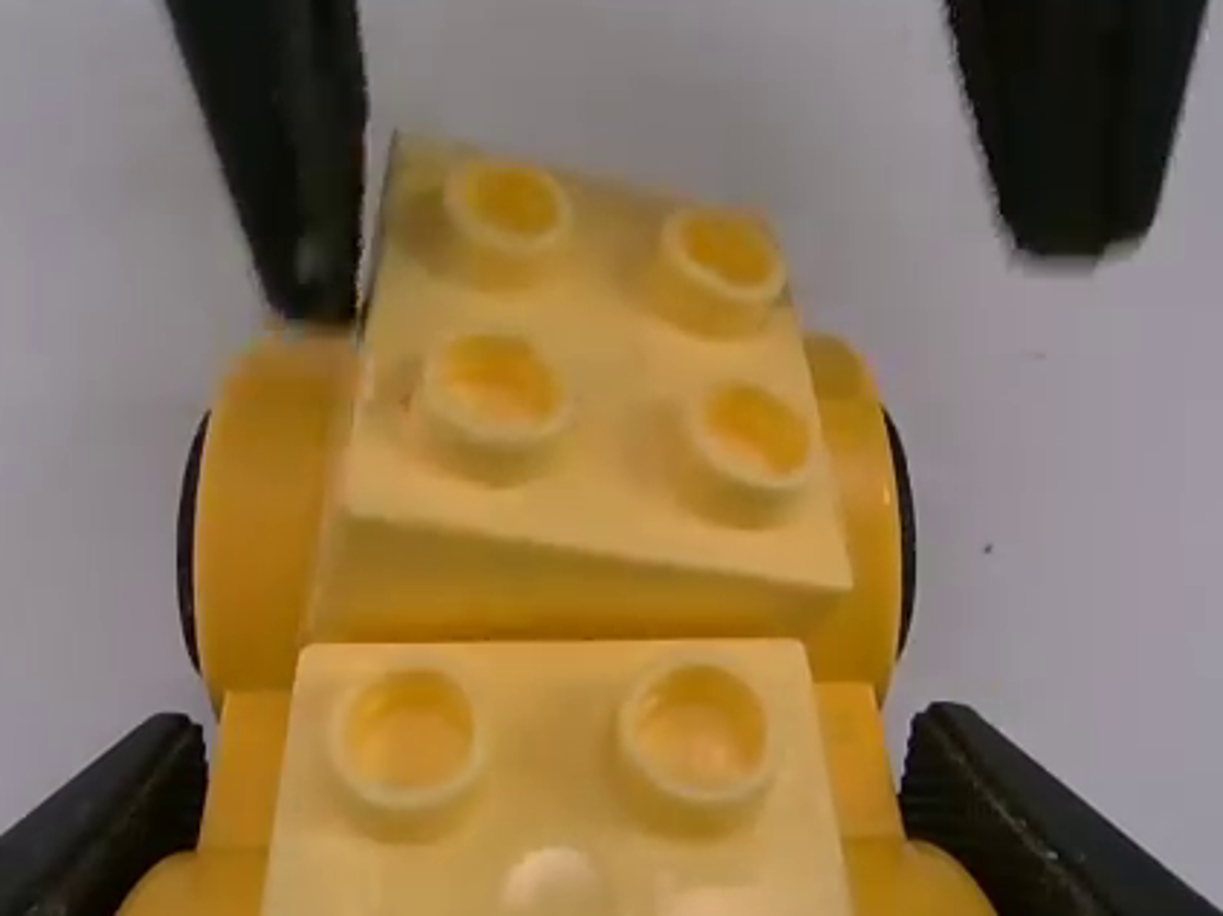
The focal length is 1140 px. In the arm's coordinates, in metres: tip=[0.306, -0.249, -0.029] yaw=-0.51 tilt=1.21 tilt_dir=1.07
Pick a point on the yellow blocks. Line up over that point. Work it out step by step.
Yellow blocks: pixel (563, 902)
Going straight down, the gripper lands at: (567, 775)
Offset right in the image: about 0.000 m
Offset up in the image: about -0.021 m
Image right, in the arm's axes = (cos(yaw), sin(yaw)) = (cos(-0.51), sin(-0.51)) = (0.873, -0.488)
Image up, in the arm's axes = (-sin(yaw), cos(yaw)) = (0.488, 0.873)
Move = offset right * image right + offset up * image up = 0.000 * (0.873, -0.488) + (-0.021) * (0.488, 0.873) = (-0.010, -0.018) m
Goal = tip + move = (0.306, -0.249) + (-0.010, -0.018) = (0.296, -0.267) m
Distance to move = sqrt((-0.010)^2 + (-0.018)^2) = 0.021 m
Lined up before moving (within 0.02 m)? 0.021 >= 0.02, so no
